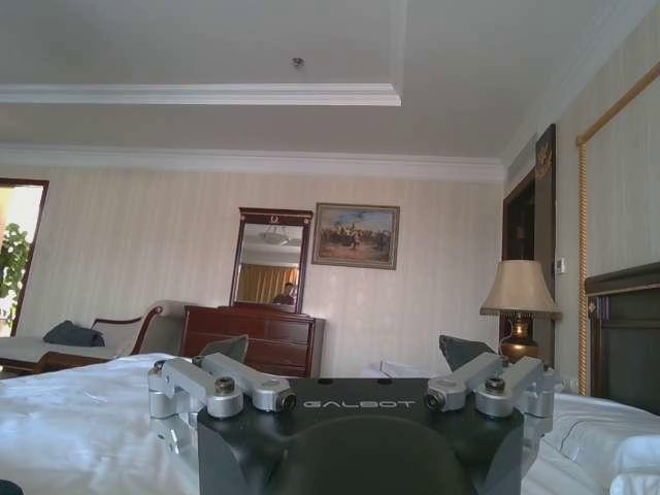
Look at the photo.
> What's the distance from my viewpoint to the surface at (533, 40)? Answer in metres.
2.13 m
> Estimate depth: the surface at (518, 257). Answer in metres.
3.27 m
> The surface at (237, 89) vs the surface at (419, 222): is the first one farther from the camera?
no
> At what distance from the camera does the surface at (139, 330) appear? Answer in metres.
3.14 m
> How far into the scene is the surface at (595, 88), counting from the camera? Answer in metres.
1.97 m
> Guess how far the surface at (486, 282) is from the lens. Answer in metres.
3.43 m
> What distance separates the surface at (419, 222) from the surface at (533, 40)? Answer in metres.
1.74 m
